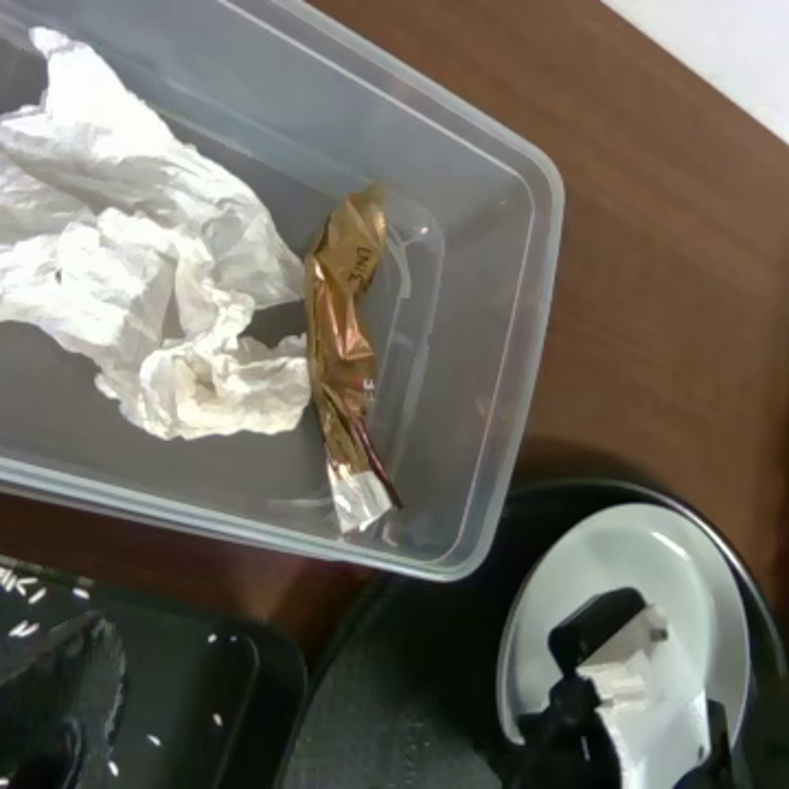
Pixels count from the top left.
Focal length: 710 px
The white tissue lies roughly 24 centimetres from the fingertips.
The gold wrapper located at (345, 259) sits 26 centimetres from the gripper's fingertips.
